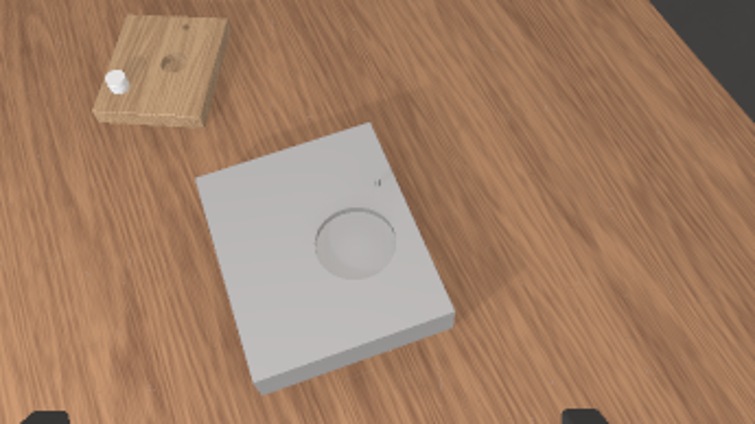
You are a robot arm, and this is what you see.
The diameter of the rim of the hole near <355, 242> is 5.5 cm.
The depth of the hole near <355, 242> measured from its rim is 0.6 cm.
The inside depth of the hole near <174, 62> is 0.8 cm.
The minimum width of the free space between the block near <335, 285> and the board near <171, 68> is 6.5 cm.
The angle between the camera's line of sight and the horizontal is 59 degrees.
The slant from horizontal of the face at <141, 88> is 1 degree.
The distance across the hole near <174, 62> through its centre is 2.2 cm.
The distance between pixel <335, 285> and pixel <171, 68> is 25.6 cm.
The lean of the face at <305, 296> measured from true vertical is 90 degrees.
